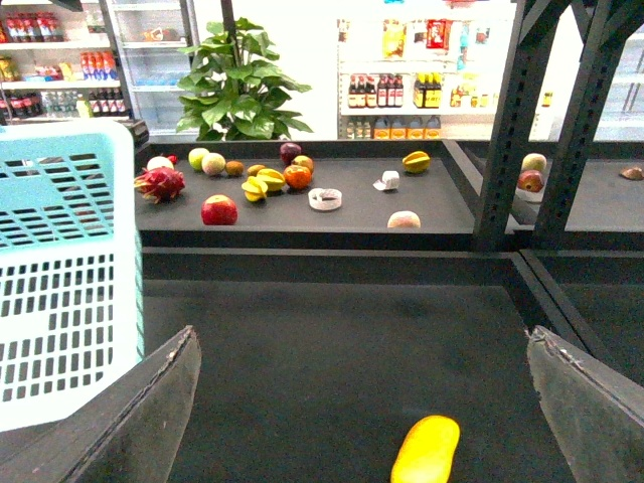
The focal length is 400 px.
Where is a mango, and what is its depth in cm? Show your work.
Location: (426, 451)
Endpoints: (402, 445), (453, 458)
Span in the image = √((453 - 402)² + (458 - 445)²) = 53 px
Real span ≈ 6.3 cm
Distance = focal length · real span / span in the image = 400 · 6.3 / 53 = 47.5 cm
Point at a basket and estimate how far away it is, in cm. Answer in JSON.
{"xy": [60, 281], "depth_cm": 47.0}
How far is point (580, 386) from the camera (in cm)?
8.0
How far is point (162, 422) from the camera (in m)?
0.080
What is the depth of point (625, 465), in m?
0.071
